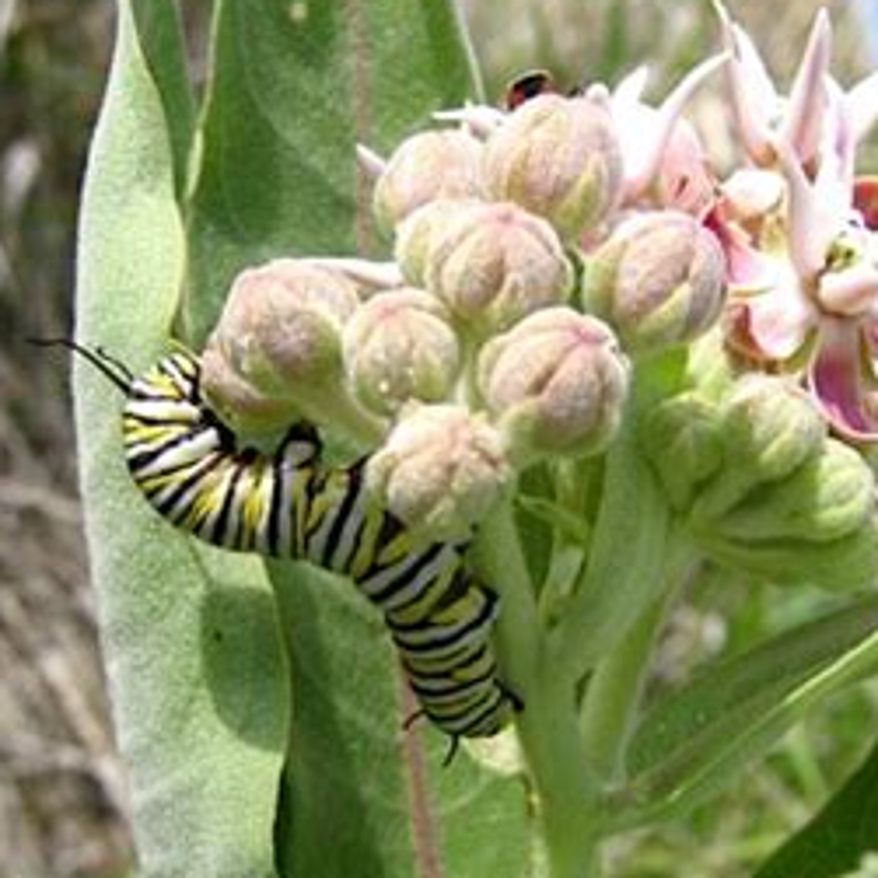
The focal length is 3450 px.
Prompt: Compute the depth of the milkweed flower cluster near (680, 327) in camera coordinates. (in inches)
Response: 9.4

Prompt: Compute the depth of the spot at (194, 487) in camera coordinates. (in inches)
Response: 9.6

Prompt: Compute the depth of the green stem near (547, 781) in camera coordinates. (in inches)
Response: 10.0

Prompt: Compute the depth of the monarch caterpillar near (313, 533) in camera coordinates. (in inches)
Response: 9.5

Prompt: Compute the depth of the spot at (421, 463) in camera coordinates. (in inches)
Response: 9.0

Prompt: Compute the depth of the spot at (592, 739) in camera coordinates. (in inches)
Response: 10.2

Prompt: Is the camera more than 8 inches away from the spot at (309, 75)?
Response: Yes

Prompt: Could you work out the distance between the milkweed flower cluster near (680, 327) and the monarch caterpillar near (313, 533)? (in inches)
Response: 1.2

